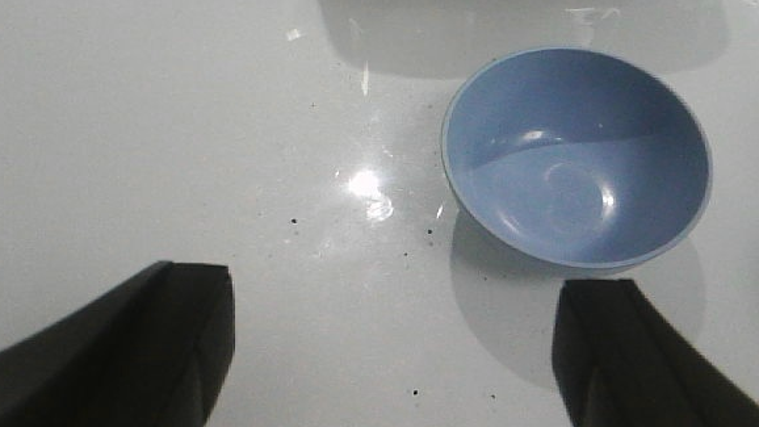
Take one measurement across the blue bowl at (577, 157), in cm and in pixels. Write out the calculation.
True size ≈ 13.3 cm
Edges: (454, 97), (697, 218)
Apparent size = √((697 − 454)² + (218 − 97)²) = 271 px
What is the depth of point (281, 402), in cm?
31.5
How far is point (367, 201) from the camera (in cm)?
37.4
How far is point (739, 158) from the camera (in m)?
0.388
